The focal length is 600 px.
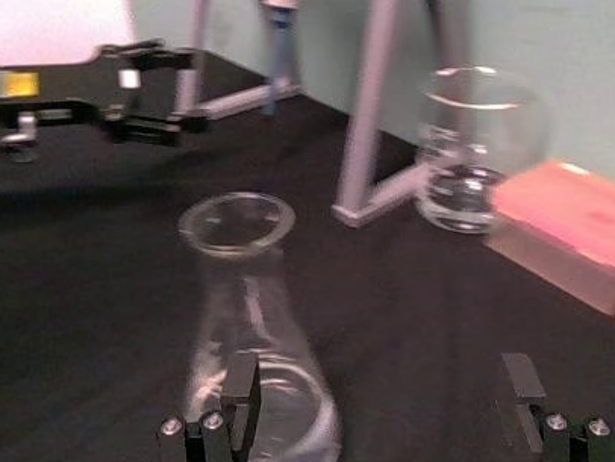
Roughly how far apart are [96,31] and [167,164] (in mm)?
646

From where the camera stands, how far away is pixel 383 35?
0.444 meters

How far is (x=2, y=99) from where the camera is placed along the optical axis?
0.432 meters

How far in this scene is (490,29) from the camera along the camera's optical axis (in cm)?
50.8

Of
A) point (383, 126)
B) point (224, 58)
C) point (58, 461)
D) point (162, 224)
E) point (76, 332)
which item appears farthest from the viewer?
point (224, 58)

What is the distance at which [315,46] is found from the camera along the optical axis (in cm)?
72.0

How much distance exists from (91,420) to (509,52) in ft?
1.394

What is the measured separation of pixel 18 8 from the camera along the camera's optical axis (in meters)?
1.040

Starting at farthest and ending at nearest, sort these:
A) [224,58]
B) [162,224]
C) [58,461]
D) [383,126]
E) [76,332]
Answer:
1. [224,58]
2. [383,126]
3. [162,224]
4. [76,332]
5. [58,461]

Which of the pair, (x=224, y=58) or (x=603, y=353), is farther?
(x=224, y=58)

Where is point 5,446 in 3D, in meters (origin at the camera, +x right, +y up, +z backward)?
(-0.166, -0.118, -0.350)

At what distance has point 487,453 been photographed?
1.073ft

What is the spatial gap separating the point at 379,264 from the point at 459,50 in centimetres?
20.5

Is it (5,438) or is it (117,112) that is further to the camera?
(117,112)

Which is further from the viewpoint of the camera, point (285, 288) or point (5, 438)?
point (285, 288)

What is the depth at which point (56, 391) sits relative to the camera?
37.9 centimetres

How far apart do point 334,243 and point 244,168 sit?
15.7cm

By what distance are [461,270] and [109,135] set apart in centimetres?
28.4

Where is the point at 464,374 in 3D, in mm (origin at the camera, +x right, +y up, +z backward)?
(98, -89, -372)

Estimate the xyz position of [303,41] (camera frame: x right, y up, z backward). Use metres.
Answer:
(-0.004, 0.238, -0.735)

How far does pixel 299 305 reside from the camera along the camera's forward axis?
0.433 meters

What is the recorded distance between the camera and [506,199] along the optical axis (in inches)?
17.59

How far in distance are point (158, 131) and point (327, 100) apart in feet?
1.102
